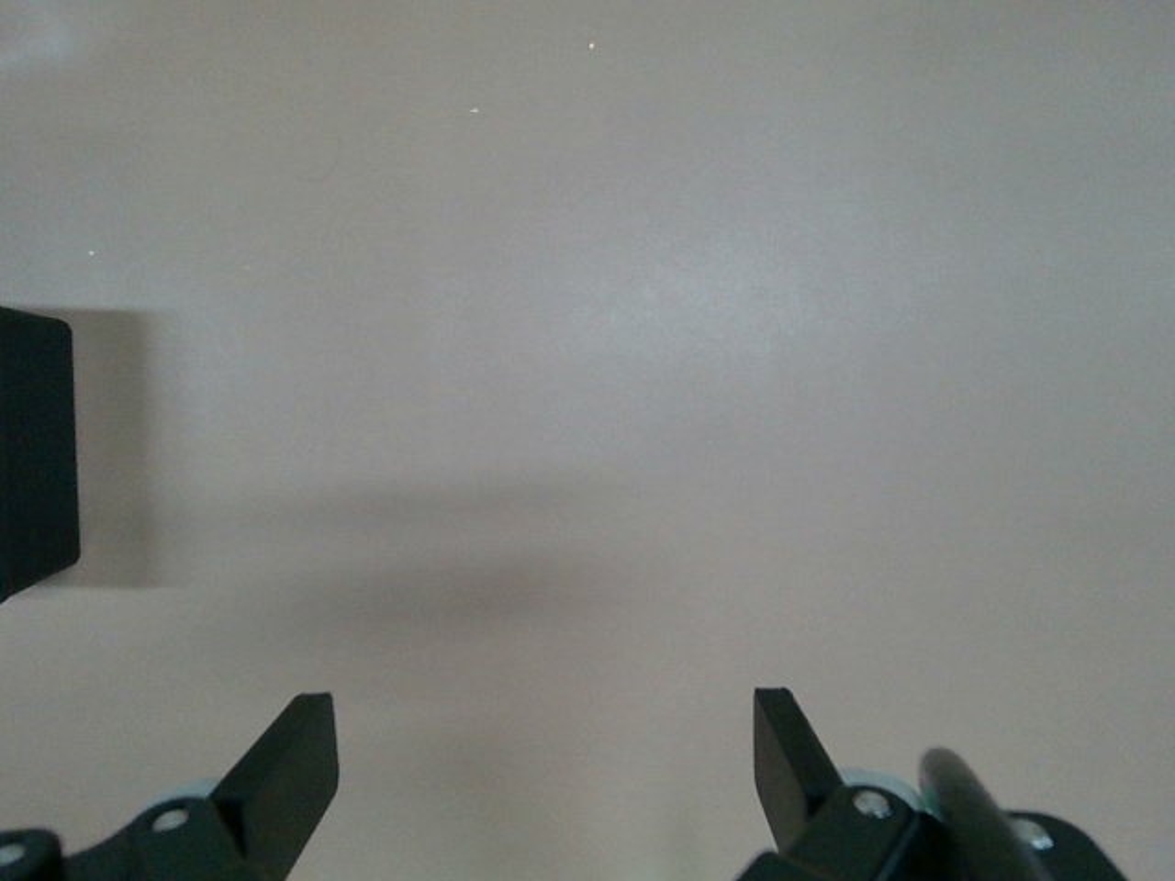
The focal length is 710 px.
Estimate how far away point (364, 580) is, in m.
0.647
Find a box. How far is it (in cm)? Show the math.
Location: (35, 450)
Endpoints: (40, 316), (40, 580)
Size in the image = 580 - 316 = 264 px
Real size ≈ 21.5 cm
Distance = focal length × real size / size in the image = 710 × 21.5 / 264 = 57.8 cm
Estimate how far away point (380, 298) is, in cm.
62.3
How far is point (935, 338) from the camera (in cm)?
62.5
